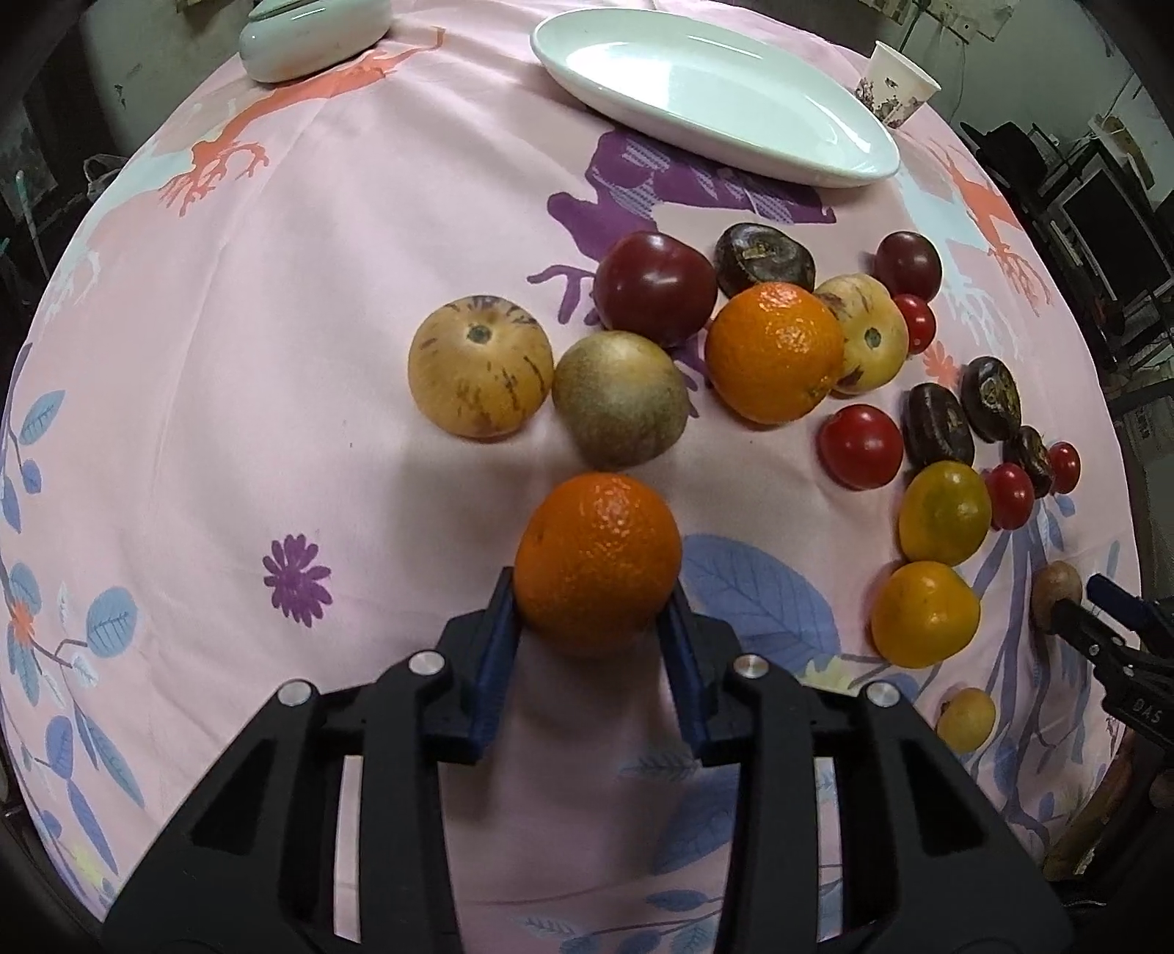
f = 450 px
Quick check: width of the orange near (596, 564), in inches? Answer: Something like 1.4 in.
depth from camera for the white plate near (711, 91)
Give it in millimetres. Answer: That's 224 mm.
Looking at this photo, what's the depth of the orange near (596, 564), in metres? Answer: It's roughly 0.094 m from the lens.
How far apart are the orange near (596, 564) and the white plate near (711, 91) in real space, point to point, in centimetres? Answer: I'd say 32.2 cm.
